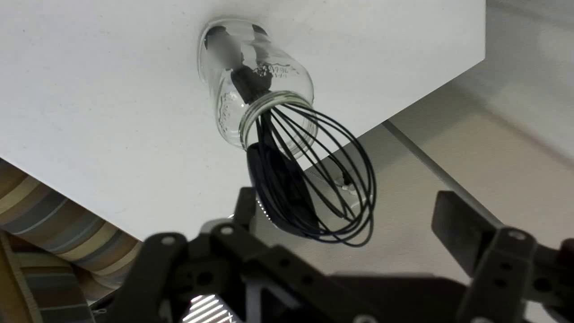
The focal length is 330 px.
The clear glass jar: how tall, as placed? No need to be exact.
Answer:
17 cm
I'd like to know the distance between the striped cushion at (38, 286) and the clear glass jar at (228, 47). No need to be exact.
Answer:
50 cm
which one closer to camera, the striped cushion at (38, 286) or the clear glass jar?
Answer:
the clear glass jar
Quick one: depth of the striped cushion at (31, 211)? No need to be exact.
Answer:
47 cm
